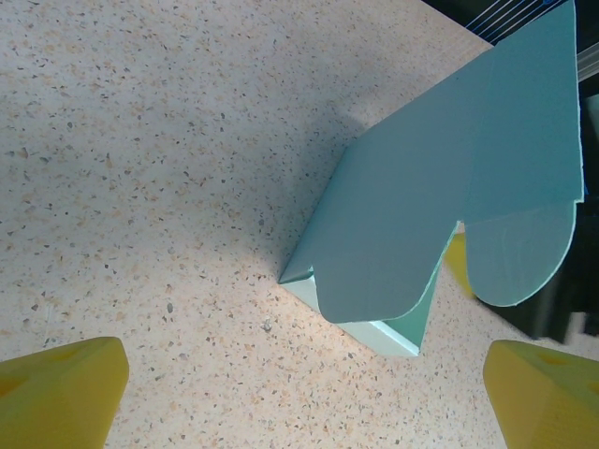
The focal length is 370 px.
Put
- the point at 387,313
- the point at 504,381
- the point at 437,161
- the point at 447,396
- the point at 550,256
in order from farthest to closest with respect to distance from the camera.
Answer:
1. the point at 447,396
2. the point at 437,161
3. the point at 387,313
4. the point at 550,256
5. the point at 504,381

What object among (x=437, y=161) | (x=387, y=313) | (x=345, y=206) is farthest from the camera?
(x=345, y=206)

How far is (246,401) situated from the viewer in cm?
21.8

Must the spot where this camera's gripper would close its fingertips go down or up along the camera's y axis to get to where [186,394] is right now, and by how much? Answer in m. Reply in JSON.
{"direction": "down", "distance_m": 0.061}

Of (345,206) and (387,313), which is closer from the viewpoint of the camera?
(387,313)

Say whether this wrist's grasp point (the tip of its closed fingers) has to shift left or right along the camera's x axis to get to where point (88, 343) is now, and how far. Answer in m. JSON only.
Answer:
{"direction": "left", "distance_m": 0.051}

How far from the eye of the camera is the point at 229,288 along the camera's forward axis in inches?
9.19

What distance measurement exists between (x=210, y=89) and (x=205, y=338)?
0.176m

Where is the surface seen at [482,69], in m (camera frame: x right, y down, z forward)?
(0.101, -0.085, 0.200)

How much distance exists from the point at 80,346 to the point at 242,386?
154mm

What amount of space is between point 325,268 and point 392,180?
6.5 cm

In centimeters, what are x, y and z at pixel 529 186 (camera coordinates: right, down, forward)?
(8.6, -1.4, 13.5)

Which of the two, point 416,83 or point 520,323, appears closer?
point 520,323

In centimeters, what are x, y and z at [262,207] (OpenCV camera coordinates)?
(-2.7, -1.2, 26.4)

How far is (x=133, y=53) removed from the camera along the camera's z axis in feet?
0.796

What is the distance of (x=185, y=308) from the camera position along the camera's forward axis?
21.5 cm

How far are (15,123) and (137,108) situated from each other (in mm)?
66

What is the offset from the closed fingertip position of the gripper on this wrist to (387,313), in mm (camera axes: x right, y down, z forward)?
(36, 3, 60)

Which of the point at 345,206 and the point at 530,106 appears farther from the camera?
the point at 345,206

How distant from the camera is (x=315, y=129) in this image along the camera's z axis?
318 mm

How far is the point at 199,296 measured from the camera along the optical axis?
0.221 m

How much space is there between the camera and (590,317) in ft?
0.597

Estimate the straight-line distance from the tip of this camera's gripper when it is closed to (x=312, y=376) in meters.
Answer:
0.169

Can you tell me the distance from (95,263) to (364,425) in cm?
20.9

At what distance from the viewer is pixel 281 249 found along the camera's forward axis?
26.3 centimetres

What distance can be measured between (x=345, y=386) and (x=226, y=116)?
0.215 meters

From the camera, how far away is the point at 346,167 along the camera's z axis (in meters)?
0.292
